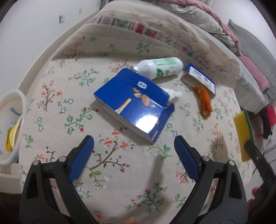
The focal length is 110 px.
### The orange wrapper @ 204,100 vs the large blue snack box @ 136,105: is the first one nearer the camera? Yes or no?
no

### Looking at this photo, what's the depth of the smaller blue box @ 200,77? In metres, please.
0.200 metres

### For the crumpled white tissue @ 174,94 and pixel 112,161, how much farther from the camera is the first? In metres, please.
0.045 metres

### How much is the distance from pixel 182,190 to the large blue snack box @ 136,105? In metres, please.
0.141 metres

### Depth of pixel 154,65 minus depth of pixel 92,167? In metres, please.
0.059 metres

